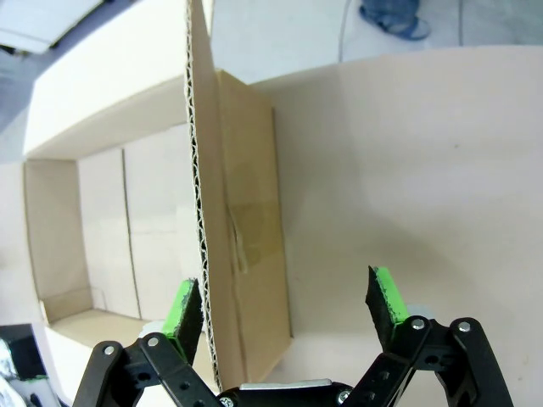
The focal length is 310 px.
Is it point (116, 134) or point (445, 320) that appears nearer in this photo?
point (445, 320)

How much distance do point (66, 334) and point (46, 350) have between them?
0.425 metres

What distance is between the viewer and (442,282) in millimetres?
246

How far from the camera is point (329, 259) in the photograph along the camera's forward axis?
28.8cm

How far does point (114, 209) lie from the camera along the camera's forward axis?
1.296ft

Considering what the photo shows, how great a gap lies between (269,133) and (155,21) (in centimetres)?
15.2

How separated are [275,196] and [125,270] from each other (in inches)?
9.89

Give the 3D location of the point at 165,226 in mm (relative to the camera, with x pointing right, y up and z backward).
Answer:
(-129, -21, -360)

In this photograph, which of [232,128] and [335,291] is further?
[335,291]

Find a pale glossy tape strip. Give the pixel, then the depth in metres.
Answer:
[254, 232], 0.244 metres

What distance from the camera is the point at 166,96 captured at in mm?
247

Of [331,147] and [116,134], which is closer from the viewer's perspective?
[331,147]

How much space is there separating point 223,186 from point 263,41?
1254 mm

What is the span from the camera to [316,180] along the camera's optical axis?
0.290 meters

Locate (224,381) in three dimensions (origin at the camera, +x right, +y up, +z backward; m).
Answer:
(-0.028, -0.100, -0.160)

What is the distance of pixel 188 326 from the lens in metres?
0.117

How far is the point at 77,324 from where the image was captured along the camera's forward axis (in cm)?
35.7

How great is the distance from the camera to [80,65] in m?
0.276
